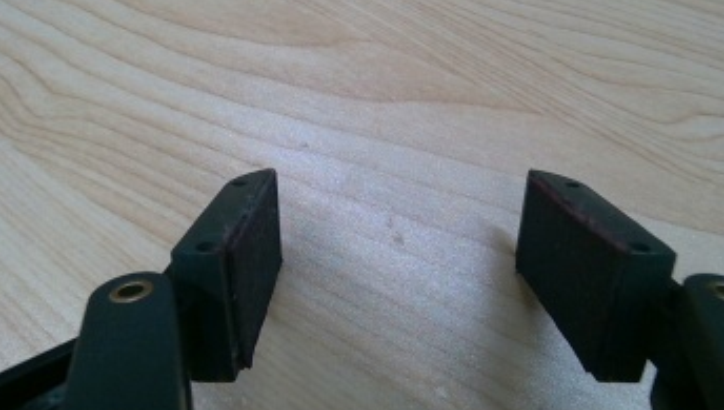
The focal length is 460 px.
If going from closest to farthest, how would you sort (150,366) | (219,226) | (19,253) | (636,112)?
(150,366) → (219,226) → (19,253) → (636,112)

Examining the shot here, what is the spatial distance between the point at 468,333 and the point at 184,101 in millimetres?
99

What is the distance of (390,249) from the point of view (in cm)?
11.2

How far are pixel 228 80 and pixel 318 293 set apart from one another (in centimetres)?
7.0

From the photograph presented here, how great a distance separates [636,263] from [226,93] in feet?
0.37

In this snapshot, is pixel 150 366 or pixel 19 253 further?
pixel 19 253

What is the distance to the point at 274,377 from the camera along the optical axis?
99mm

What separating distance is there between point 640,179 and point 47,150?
161mm

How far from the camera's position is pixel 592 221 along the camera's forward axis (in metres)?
0.07

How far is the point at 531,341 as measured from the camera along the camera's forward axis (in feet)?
0.34

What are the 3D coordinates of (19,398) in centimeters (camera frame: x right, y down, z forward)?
(-4.5, 2.6, 6.1)

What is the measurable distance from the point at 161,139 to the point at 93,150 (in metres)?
0.02

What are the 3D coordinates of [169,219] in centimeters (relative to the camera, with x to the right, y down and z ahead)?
(-4.8, 0.4, 11.5)

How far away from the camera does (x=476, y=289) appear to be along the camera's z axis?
0.11 meters

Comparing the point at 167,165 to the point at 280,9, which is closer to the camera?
the point at 167,165

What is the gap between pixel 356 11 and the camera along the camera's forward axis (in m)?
0.15

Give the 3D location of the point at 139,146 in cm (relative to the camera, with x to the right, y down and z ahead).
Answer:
(-6.1, -1.6, 12.4)

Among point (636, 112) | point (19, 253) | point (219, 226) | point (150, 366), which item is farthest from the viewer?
point (636, 112)

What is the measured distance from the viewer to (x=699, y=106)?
0.435 ft

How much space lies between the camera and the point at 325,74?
0.14 m

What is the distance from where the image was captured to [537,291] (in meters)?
0.10

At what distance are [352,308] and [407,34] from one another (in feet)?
0.29

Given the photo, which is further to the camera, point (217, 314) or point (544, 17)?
point (544, 17)
